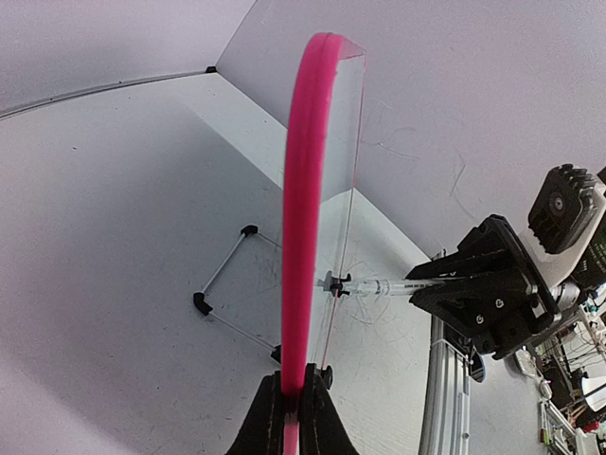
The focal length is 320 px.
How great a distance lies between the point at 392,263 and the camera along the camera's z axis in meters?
0.62

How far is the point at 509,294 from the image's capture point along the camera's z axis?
0.18m

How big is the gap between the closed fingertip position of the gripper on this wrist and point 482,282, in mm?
148

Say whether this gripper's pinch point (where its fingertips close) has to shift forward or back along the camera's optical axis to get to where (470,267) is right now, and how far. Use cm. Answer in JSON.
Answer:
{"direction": "forward", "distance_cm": 9.7}

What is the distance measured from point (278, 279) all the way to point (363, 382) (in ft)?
0.58

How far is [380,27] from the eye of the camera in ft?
1.92

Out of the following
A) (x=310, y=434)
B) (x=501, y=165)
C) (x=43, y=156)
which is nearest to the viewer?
(x=310, y=434)

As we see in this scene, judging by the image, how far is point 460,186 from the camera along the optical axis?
2.198 ft

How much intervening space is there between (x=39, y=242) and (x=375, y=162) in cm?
66.5

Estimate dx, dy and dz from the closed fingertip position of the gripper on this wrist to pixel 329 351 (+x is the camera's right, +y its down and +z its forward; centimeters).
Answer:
(4.4, 11.1, 28.8)

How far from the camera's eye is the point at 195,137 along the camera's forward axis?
1.658 ft

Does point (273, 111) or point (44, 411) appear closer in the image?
point (44, 411)

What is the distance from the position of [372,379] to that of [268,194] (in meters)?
0.32

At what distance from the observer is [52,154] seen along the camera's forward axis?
312 millimetres

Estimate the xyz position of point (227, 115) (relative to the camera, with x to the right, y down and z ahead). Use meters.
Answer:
(-0.135, -0.214, 0.616)

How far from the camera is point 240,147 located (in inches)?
22.26

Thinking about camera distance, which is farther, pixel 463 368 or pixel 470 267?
pixel 463 368

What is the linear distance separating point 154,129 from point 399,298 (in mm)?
503

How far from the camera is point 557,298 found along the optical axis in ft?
0.68

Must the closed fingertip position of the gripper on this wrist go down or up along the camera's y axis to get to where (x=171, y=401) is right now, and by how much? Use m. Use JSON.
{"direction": "down", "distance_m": 0.105}

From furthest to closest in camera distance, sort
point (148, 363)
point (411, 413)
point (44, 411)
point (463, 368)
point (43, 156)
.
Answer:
point (463, 368), point (411, 413), point (43, 156), point (148, 363), point (44, 411)

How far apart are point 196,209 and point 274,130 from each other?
34.6 cm

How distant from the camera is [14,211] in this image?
0.24 metres

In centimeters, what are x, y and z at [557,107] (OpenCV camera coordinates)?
(56.9, -24.7, 50.7)

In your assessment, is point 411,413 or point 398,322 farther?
point 398,322

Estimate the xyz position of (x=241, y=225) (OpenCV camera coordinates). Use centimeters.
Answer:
(-7.3, 0.5, 44.0)

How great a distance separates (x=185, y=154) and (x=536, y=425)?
1.01 meters
